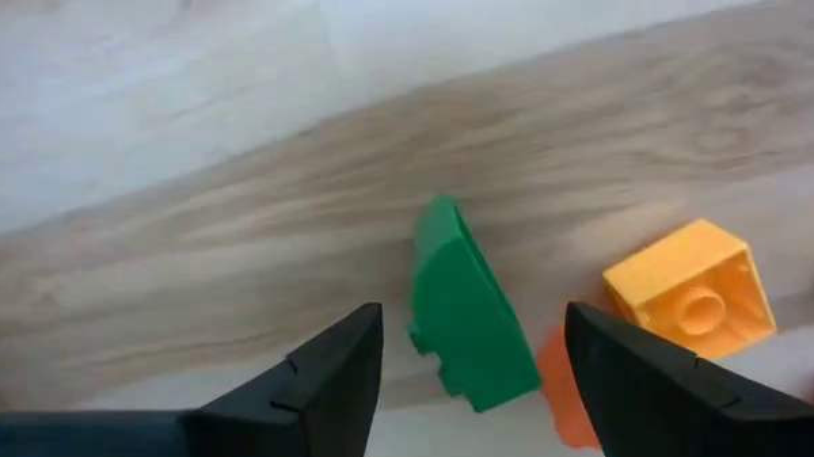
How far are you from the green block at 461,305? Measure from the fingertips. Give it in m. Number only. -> 0.011
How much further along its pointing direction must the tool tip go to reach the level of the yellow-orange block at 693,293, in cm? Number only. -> 1.0
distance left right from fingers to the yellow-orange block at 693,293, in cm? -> right by 6.0
